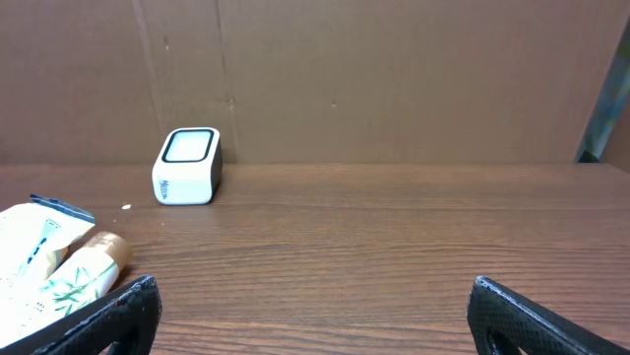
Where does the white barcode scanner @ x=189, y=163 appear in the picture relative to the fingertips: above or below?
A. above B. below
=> A.
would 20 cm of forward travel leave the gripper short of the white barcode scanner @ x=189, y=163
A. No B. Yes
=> B.
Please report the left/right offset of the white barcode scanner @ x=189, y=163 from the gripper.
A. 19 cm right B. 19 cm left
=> B.
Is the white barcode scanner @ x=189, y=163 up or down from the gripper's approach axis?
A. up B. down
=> B.
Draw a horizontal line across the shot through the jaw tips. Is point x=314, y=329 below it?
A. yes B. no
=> A.
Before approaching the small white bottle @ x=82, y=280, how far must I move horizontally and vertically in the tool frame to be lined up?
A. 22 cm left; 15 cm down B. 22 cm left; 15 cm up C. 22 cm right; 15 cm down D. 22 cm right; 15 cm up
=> A.
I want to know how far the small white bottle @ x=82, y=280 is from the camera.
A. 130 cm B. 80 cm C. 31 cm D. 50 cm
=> C.
